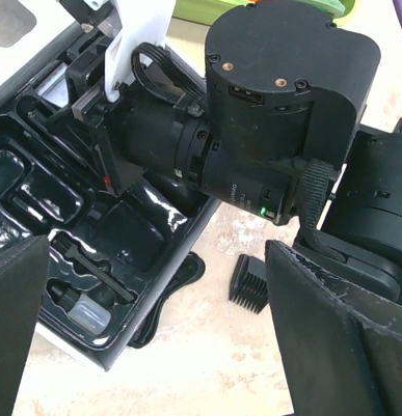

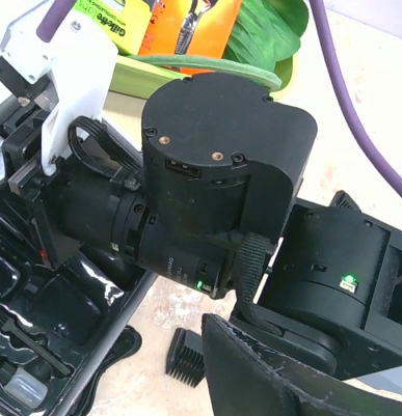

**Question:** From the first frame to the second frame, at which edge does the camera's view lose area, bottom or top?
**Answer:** bottom

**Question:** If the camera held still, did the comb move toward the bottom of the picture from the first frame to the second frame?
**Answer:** yes

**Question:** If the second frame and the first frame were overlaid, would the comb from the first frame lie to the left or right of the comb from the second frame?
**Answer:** right

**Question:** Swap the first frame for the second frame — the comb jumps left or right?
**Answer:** left

